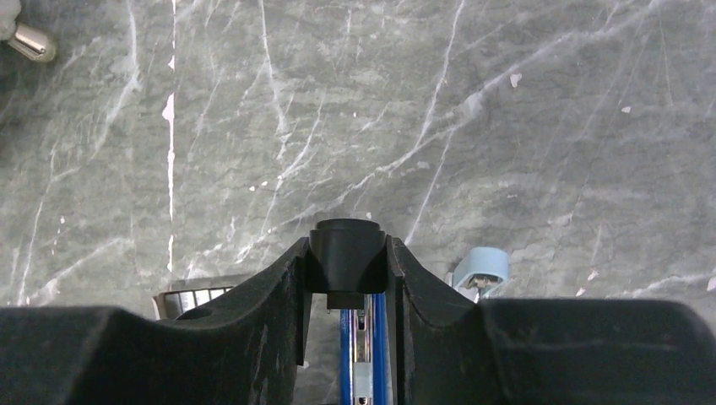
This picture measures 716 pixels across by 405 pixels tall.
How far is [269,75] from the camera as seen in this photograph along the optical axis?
27.7 cm

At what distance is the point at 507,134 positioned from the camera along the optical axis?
0.258m

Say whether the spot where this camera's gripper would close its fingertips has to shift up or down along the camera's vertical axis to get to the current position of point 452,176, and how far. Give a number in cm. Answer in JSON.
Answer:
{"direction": "up", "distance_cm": 3.6}

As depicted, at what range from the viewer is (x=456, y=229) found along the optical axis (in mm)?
268

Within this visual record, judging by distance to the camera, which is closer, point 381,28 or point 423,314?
point 423,314

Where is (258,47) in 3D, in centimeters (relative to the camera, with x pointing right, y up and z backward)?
(-8.0, 11.6, -27.6)

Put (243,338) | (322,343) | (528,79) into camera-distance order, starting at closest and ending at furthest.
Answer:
(243,338)
(528,79)
(322,343)

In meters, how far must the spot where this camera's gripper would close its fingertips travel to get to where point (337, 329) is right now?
0.160

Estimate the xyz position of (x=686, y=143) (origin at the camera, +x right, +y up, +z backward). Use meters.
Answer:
(0.217, 0.039, -0.244)

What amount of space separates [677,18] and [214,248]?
1.206ft

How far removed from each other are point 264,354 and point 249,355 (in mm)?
11

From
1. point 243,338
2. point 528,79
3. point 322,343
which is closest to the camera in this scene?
point 243,338

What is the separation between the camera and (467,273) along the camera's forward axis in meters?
0.210

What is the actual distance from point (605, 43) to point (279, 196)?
0.835ft

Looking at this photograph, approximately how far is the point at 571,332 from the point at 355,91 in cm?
25.6

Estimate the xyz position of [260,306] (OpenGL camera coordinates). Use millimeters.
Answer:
(-22, -23, -78)

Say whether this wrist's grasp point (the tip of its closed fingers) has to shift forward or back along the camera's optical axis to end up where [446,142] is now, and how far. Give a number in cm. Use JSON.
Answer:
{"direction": "forward", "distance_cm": 11.5}

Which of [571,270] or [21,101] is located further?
[21,101]

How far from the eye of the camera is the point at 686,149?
24.5cm

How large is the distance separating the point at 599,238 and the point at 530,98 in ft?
0.360

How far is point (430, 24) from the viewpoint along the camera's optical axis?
10.19 inches

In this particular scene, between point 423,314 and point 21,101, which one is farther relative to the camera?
point 21,101

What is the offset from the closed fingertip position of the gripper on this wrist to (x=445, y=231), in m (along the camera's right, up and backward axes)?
(0.065, -0.004, -0.120)

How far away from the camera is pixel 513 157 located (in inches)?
10.21

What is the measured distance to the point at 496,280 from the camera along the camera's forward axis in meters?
0.206

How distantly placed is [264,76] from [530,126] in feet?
0.650

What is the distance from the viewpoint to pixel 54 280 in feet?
1.034
